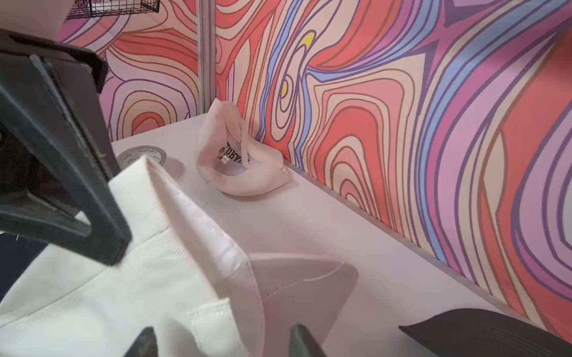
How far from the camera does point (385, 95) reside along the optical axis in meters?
0.517

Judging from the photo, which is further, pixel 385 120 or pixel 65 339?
pixel 385 120

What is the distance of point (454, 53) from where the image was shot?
44.0 cm

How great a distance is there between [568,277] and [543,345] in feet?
0.321

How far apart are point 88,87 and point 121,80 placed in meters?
0.631

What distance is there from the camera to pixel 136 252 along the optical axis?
0.097 m

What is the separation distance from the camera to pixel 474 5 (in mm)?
411

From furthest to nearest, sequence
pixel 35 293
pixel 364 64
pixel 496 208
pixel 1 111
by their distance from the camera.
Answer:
1. pixel 364 64
2. pixel 496 208
3. pixel 35 293
4. pixel 1 111

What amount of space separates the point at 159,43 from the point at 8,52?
0.668 metres

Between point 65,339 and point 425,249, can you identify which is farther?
point 425,249

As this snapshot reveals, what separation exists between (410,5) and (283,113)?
0.986 ft

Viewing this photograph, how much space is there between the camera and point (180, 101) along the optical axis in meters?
0.774

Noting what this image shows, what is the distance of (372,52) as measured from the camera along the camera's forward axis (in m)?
0.509

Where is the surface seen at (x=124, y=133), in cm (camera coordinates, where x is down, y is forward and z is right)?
(-11.1, 69.3, -42.4)

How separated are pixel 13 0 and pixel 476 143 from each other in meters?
0.508

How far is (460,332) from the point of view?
1.313 feet

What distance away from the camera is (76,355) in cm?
11.3

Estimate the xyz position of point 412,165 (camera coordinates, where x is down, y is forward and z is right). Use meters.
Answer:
(-0.020, 0.523, 0.197)

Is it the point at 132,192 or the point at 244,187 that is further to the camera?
the point at 244,187

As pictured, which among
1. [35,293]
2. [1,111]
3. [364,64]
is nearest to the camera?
[1,111]

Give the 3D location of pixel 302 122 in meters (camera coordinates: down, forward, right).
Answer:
(-0.113, 0.648, 0.028)

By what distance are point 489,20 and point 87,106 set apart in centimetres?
46.4

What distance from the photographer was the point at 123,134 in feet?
2.270
